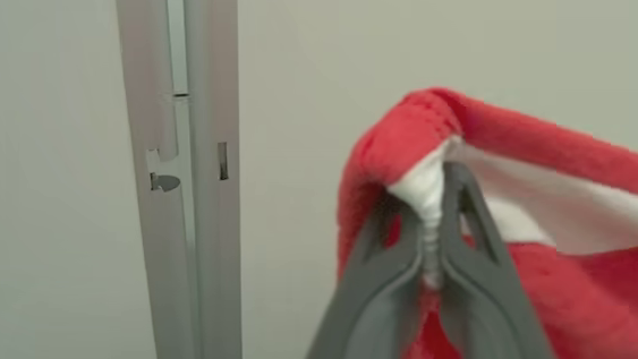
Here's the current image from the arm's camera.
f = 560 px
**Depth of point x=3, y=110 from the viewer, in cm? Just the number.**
39.2

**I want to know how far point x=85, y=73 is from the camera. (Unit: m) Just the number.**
0.401

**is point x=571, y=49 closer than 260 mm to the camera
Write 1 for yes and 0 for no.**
0

